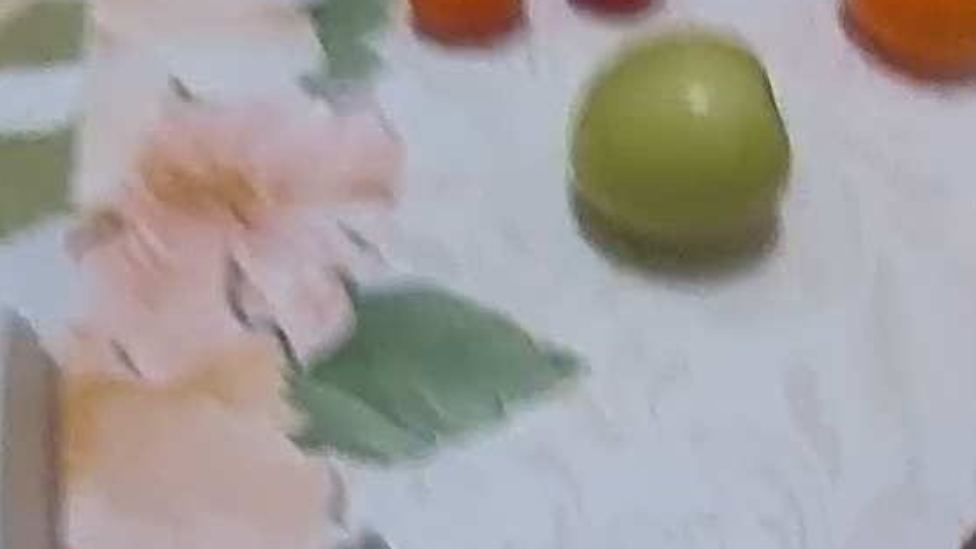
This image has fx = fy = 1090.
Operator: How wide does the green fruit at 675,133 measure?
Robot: 2.1 inches
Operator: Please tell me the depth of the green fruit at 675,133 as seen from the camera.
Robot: 9.8 inches
